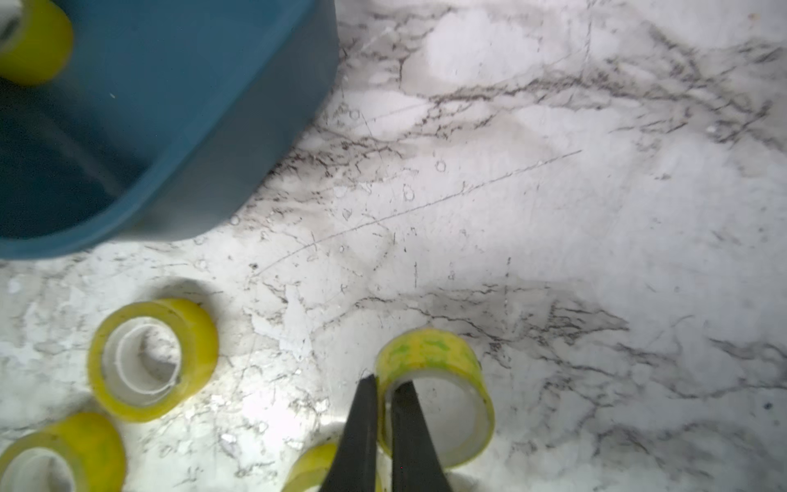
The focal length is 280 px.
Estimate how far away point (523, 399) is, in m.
0.136
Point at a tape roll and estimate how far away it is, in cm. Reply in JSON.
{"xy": [140, 385], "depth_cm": 12.7}
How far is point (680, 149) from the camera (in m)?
0.148
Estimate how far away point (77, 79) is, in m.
0.152
